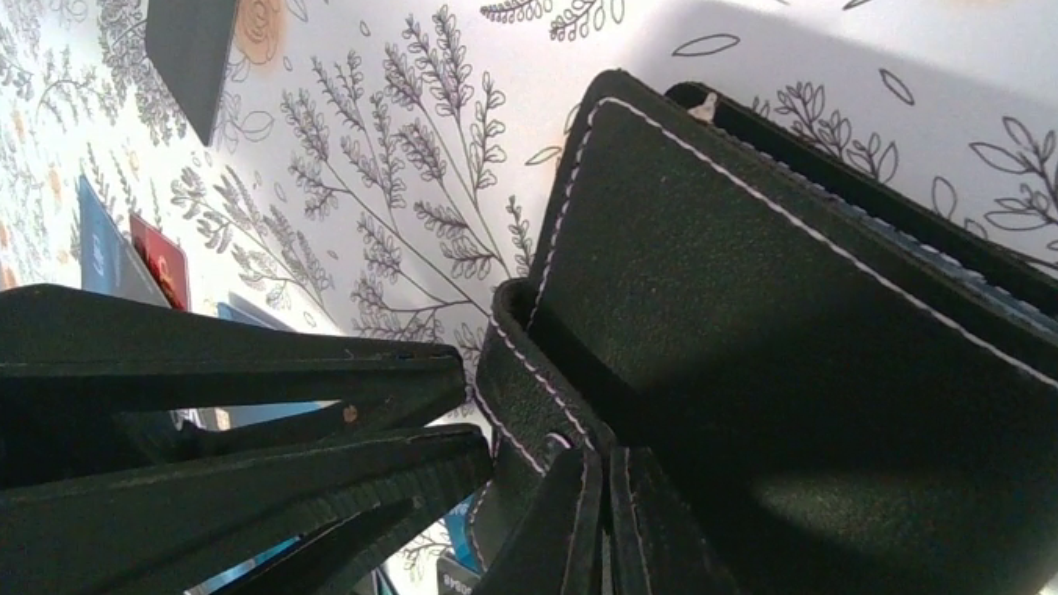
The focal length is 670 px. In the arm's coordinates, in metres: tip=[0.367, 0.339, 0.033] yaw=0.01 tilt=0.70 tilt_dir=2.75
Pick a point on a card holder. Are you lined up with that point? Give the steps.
Card holder: pixel (896, 409)
Spot straight below the gripper: (699, 427)
Gap right in the picture: about 0.035 m
Gap up in the picture: about 0.020 m
Picture right, in the arm's axes = (cos(yaw), sin(yaw)) = (cos(0.01), sin(0.01)) = (1.000, 0.010)
Picture up, in the arm's axes = (-sin(yaw), cos(yaw)) = (-0.010, 1.000)
Move = gap right * picture right + gap up * picture up = 0.035 * (1.000, 0.010) + 0.020 * (-0.010, 1.000) = (0.035, 0.020) m
New position = tip + move = (0.367, 0.339) + (0.035, 0.020) = (0.402, 0.359) m
Distance to move = sqrt(0.035^2 + 0.020^2) = 0.040 m
Lined up (within 0.02 m)? 0.040 >= 0.02, so no
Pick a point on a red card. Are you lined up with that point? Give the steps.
Red card: pixel (163, 254)
Spot straight below the gripper: (699, 427)
Gap right in the picture: about -0.239 m
Gap up in the picture: about 0.001 m
Picture right, in the arm's axes = (cos(yaw), sin(yaw)) = (cos(0.01), sin(0.01)) = (1.000, 0.010)
Picture up, in the arm's axes = (-sin(yaw), cos(yaw)) = (-0.010, 1.000)
Move = gap right * picture right + gap up * picture up = -0.239 * (1.000, 0.010) + 0.001 * (-0.010, 1.000) = (-0.239, -0.001) m
New position = tip + move = (0.367, 0.339) + (-0.239, -0.001) = (0.128, 0.338) m
Distance to move = sqrt((-0.239)^2 + (-0.001)^2) = 0.239 m
Lined up (within 0.02 m)? 0.239 >= 0.02, so no
